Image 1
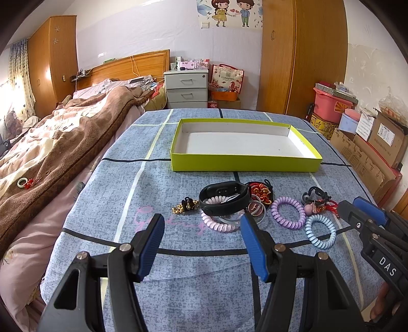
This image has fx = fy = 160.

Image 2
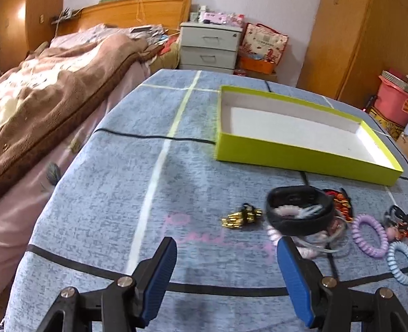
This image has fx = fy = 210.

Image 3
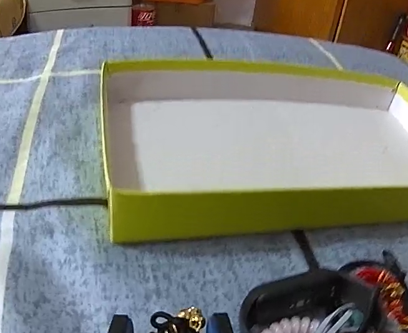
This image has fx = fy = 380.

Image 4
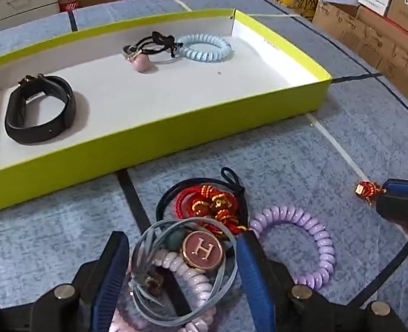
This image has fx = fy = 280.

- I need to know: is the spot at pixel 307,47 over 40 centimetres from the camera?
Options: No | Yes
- No
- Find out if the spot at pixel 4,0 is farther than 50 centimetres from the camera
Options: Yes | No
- Yes
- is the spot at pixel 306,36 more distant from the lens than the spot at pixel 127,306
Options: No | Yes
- Yes
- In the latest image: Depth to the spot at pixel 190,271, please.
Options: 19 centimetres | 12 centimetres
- 12 centimetres
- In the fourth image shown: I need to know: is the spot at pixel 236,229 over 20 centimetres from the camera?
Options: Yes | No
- No
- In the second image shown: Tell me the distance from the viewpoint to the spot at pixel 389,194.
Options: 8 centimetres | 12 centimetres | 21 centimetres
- 21 centimetres
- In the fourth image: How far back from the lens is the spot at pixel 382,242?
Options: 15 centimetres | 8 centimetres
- 15 centimetres
